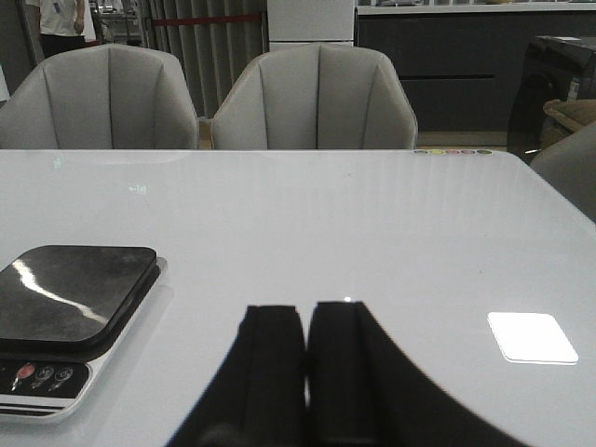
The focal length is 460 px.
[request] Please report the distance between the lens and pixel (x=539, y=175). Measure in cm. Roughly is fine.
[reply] Its depth is about 75 centimeters.
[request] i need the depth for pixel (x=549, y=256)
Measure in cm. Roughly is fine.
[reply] It's 51 centimeters away.
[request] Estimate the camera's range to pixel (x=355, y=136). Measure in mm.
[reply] Approximately 1131 millimeters.
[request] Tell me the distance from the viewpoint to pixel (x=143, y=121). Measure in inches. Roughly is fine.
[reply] Pixel (x=143, y=121) sits about 46 inches away.
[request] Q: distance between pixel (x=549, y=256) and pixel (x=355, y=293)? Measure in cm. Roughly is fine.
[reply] Around 23 centimeters.
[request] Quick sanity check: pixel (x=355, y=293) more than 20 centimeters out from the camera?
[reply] yes
